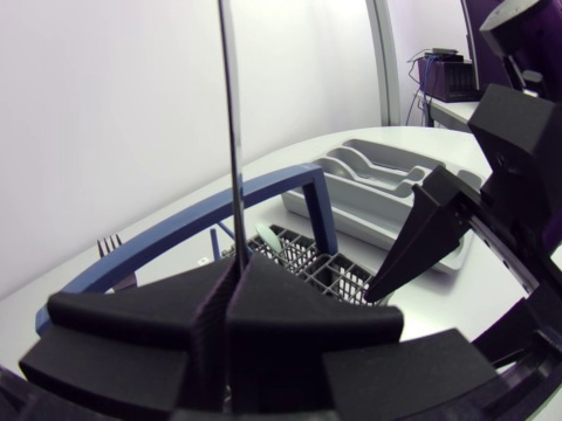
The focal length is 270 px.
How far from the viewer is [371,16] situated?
2.163 ft

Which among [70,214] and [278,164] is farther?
[278,164]

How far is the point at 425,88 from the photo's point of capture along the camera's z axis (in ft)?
3.636

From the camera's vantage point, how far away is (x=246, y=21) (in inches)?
24.13

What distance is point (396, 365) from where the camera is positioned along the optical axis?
3.6 cm

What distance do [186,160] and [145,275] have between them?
13.23 inches

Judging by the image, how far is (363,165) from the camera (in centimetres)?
56.8

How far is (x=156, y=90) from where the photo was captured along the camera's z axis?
20.79 inches

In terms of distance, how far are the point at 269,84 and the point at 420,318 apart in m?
0.725

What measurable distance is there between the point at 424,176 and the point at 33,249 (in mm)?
870

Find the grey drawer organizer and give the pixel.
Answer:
(383, 176)

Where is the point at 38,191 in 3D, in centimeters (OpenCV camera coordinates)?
(-52.7, -3.1, 39.8)

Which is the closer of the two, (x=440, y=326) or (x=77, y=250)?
(x=440, y=326)

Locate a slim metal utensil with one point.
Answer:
[232, 140]

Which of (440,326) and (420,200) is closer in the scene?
(420,200)

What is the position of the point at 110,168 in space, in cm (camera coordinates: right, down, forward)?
(-38.9, -9.1, 51.3)

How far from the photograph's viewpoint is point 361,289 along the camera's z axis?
19.4 cm

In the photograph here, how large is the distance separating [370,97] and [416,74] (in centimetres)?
50.6

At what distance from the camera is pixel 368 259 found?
1.226 feet
